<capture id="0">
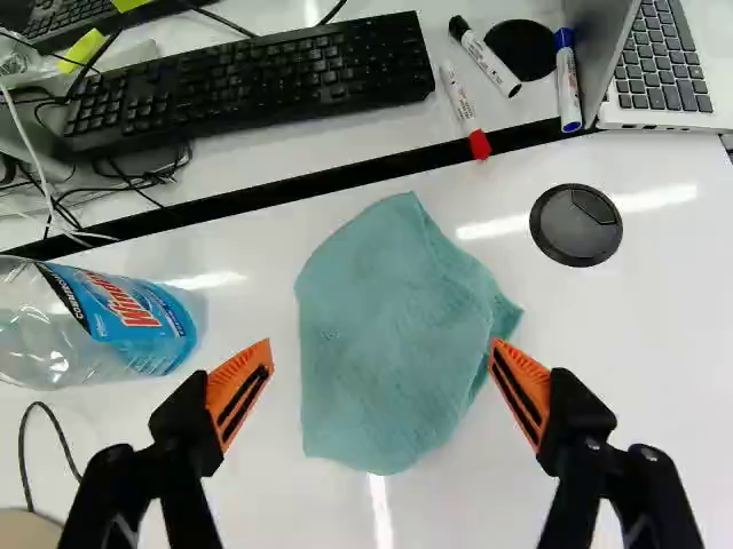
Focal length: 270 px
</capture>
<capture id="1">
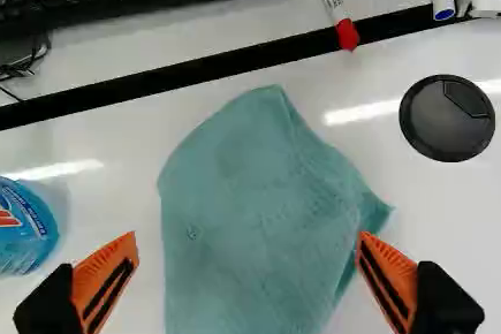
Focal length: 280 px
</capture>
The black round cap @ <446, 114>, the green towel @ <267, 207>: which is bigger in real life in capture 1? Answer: the green towel
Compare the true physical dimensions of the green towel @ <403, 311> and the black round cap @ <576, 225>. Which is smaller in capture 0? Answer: the black round cap
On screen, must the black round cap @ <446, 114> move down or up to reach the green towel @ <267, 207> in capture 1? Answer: down
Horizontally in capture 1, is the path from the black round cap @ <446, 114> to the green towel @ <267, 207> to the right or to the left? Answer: left
